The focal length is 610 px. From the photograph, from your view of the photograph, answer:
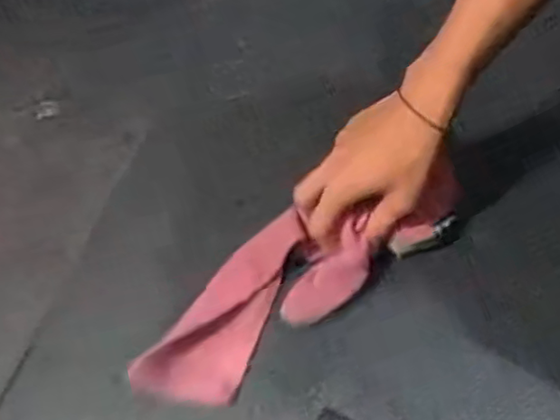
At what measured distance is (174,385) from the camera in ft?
1.57

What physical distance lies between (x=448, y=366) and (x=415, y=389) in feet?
0.10

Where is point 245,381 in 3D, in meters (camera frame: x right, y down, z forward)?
(-0.021, 0.123, 0.485)

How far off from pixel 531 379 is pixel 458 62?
23.6cm

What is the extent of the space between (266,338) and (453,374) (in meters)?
0.14

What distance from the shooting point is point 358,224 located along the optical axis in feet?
1.63

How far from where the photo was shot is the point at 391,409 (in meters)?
0.45

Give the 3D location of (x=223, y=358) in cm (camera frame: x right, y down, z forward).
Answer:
(-3.8, 10.7, 49.0)

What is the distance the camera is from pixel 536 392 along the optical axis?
43.6cm

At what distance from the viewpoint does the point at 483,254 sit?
49.1 cm

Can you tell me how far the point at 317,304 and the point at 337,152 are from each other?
11.7 centimetres

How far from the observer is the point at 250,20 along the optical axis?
2.657 feet

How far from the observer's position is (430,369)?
1.520 ft

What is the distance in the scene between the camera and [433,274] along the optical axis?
1.626 feet

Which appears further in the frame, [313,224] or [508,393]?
[313,224]

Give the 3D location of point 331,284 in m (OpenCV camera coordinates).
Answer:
(0.042, 0.057, 0.488)

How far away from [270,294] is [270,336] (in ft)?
0.10

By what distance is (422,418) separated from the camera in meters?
0.45

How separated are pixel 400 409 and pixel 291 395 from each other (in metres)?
0.08

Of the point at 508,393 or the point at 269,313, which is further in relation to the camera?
the point at 269,313
